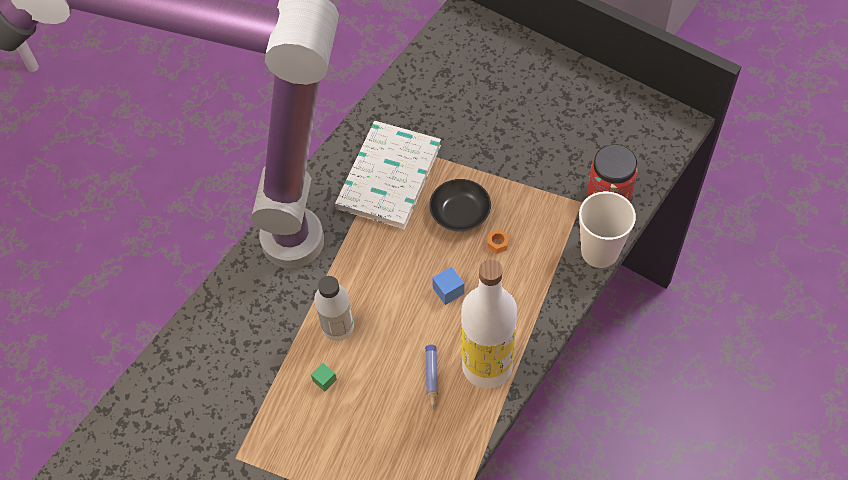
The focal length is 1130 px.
The z-distance from the camera to the bottle at column 488, row 329 is 152 cm.
The bottle at column 488, row 329 lies at a distance from the marker at column 431, row 373 of about 20 cm.
Going straight from the cube at column 448, row 285 to point column 627, row 185 covers 32 cm.
The distance between the lens and the cube at column 448, row 285 is 174 cm.
